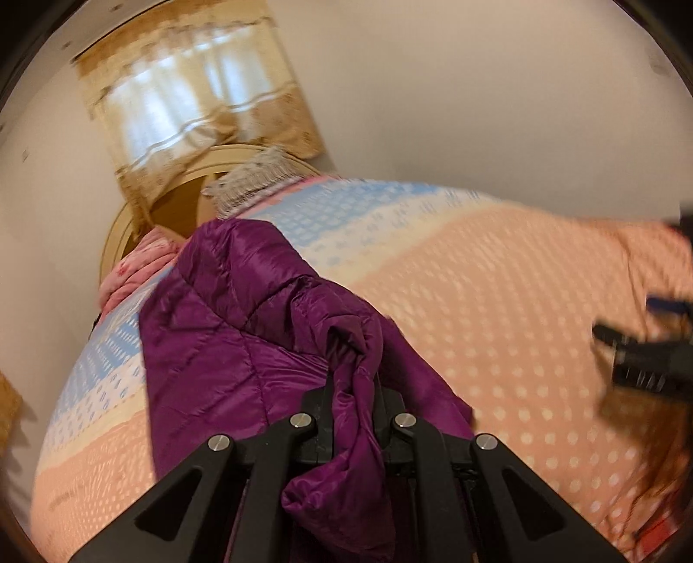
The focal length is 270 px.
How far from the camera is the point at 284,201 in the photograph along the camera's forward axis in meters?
1.133

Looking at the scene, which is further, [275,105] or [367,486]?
[275,105]

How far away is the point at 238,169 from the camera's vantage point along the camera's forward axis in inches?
57.24

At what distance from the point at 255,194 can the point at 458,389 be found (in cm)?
152.5

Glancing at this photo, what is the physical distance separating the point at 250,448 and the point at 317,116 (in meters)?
2.043

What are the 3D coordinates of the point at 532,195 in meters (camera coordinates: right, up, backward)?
(0.904, 0.510, -1.015)

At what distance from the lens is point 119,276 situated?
3.451 feet

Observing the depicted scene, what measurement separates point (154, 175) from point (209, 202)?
1.495 ft

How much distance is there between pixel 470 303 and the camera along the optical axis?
0.878 feet

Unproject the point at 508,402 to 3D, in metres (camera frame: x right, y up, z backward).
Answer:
(0.123, -0.080, -0.168)

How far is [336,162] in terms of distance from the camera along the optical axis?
70.88 inches

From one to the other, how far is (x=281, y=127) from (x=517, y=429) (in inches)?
78.62

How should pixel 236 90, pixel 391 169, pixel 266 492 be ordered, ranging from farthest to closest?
pixel 391 169 → pixel 236 90 → pixel 266 492

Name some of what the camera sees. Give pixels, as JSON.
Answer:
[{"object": "purple quilted puffer jacket", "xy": [225, 347]}]

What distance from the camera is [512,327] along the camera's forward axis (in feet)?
0.719

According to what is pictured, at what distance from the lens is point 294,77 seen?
4.502ft

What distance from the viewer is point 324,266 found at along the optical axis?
1.556 feet

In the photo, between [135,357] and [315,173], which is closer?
[135,357]
